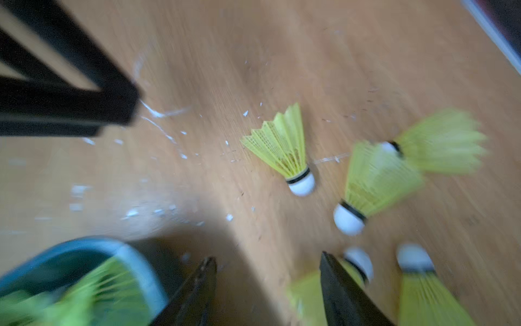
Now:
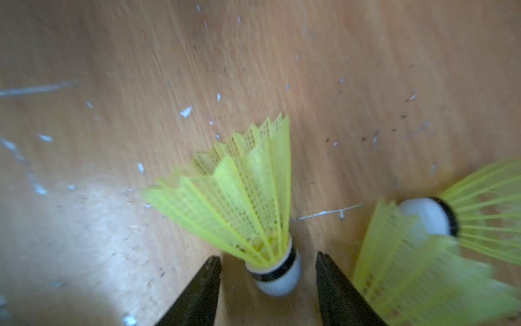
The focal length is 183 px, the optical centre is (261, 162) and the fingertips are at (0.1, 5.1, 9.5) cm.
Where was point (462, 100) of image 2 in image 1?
[410, 86]
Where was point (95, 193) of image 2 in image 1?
[207, 156]
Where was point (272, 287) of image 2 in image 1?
[297, 188]
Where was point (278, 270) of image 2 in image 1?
[299, 177]
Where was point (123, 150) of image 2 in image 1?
[218, 135]
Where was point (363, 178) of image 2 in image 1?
[347, 138]
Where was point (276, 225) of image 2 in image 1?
[298, 149]
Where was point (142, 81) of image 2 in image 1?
[223, 102]
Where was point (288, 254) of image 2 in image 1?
[305, 170]
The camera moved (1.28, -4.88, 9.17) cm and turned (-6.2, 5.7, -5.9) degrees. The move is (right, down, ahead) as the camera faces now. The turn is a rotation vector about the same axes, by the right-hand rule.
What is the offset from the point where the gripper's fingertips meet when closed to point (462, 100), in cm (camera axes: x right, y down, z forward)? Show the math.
In image 1: (410, 86)
Lens distortion: small
Without the rotation = (410, 86) rotated by (6.2, -5.7, 5.9) degrees = (395, 83)
Parallax in x = 395 - 462 = -67 px
Pixels from centre = 395 - 261 = 134 px
Depth = (focal length × move right - pixels from centre × move ahead) / parallax = (183 × 1.28 - 134 × 9.17) / (-67) = (234.24 - 1228.78) / (-67) = -994.54 / (-67) = 14.8 cm
Right of the camera ≈ 16.4 cm
Down from the camera ≈ -4.7 cm
Offset = (right, down, depth) - fingertips = (16.4, -4.7, 14.8) - (0.1, 5.1, 9.5) = (16.3, -9.8, 5.3) cm
Would closing now pinch that exact spot? no
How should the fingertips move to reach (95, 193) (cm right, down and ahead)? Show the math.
In image 1: (207, 156)
Lens distortion: small
Without the rotation = (207, 156) rotated by (6.2, -5.7, 5.9) degrees = (188, 129)
Parallax in x = 188 - 95 = 93 px
Pixels from centre = 188 - 261 = -73 px
Depth = (focal length × move right - pixels from centre × move ahead) / parallax = (183 × 1.28 - (-73) × 9.17) / 93 = (234.24 - (-669.41)) / 93 = 903.65 / 93 = 9.7 cm
Right of the camera ≈ -8.9 cm
Down from the camera ≈ 1.5 cm
Offset = (right, down, depth) - fingertips = (-8.9, 1.5, 9.7) - (0.1, 5.1, 9.5) = (-9.0, -3.6, 0.2) cm
Would closing now pinch that exact spot? no
